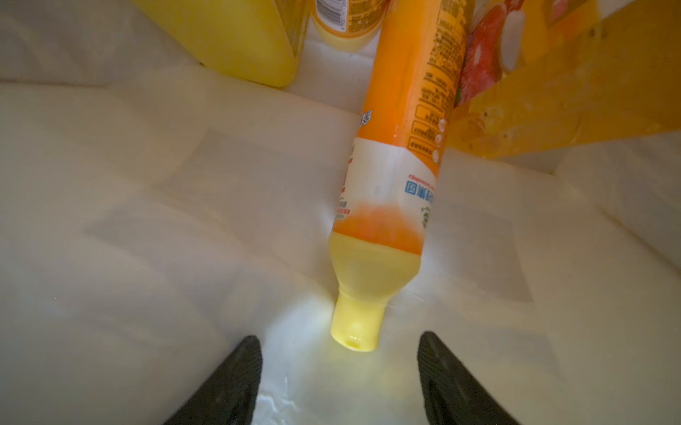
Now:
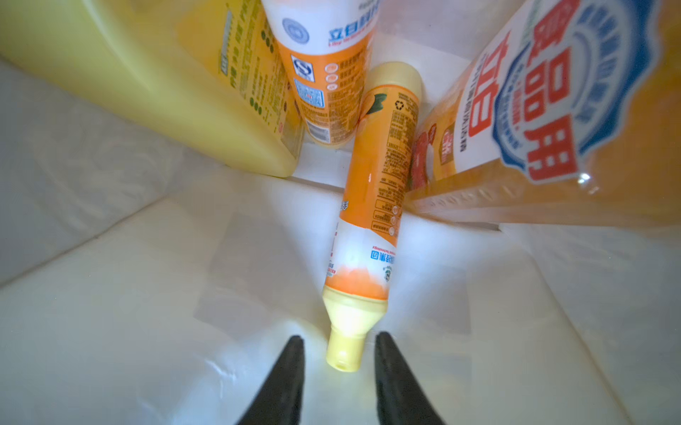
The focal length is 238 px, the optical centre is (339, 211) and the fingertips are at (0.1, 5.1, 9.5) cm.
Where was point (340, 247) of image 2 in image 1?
[358, 177]
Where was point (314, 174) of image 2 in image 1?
[319, 86]
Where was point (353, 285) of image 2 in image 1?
[377, 230]
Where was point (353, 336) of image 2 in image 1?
[371, 303]
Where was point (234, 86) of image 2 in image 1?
out of view
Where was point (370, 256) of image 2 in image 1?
[405, 189]
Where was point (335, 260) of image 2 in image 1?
[350, 195]
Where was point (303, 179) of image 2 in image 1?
[304, 92]
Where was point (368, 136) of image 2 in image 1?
[408, 11]
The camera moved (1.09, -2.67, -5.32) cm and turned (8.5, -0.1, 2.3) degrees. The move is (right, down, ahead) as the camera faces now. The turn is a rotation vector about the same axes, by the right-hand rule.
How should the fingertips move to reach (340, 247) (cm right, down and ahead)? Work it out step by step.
Same point in image 1: (358, 177)
Lens distortion: small, but non-square pixels can throw off triangulation
Estimated depth ≈ 18.1 cm
Right of the camera = (x - centre x) * depth / focal length = (340 - 339) * 18.1 / 238 = 0.1 cm
Down from the camera = (y - centre y) * depth / focal length = (247 - 211) * 18.1 / 238 = 2.7 cm
From the fingertips = (right, down, depth) - fingertips = (0.1, 2.7, 18.1) - (0.1, 5.1, 9.5) = (0.0, -2.4, 8.6) cm
Would closing now pinch that exact spot? no
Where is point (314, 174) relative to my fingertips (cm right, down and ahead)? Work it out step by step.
Same point in image 1: (319, 86)
Lens distortion: small, but non-square pixels can throw off triangulation
Estimated depth ≈ 24.8 cm
Right of the camera ≈ -2.6 cm
Down from the camera ≈ -3.6 cm
From the fingertips = (right, down, depth) - fingertips = (-2.6, -3.6, 24.8) - (0.1, 5.1, 9.5) = (-2.7, -8.7, 15.3) cm
Would closing now pinch that exact spot? no
